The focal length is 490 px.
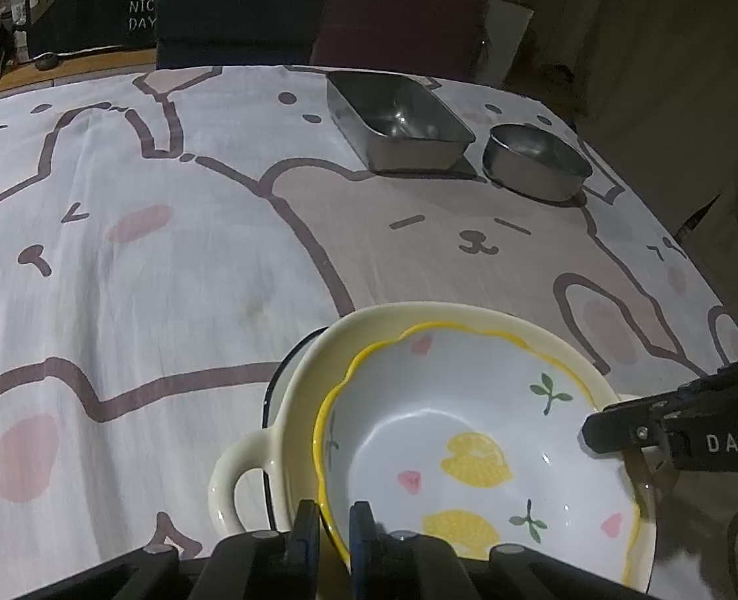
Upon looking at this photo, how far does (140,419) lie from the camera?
0.724ft

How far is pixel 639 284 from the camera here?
41.9 centimetres

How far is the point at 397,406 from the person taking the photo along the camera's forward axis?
0.220 m

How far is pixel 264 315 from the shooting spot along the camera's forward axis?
0.284 m

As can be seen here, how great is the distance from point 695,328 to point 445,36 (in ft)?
6.086

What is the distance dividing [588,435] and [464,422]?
61 millimetres

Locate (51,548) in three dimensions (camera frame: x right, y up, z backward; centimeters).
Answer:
(-14.2, -10.4, -16.5)

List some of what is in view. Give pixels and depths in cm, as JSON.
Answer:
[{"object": "cream handled bowl", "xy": [296, 393], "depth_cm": 17.6}]

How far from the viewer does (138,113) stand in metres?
0.412

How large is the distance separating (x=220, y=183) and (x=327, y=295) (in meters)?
0.135

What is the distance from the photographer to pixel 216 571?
76 mm

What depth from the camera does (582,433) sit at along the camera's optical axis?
21.6cm

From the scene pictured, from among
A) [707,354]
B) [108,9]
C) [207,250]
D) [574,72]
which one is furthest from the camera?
[574,72]

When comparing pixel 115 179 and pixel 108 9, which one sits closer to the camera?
pixel 115 179

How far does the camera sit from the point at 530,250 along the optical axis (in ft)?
1.307

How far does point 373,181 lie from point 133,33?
5.972 feet

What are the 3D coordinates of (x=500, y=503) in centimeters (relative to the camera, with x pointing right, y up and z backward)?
(6.2, -9.0, -20.7)

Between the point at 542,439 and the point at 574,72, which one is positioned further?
the point at 574,72
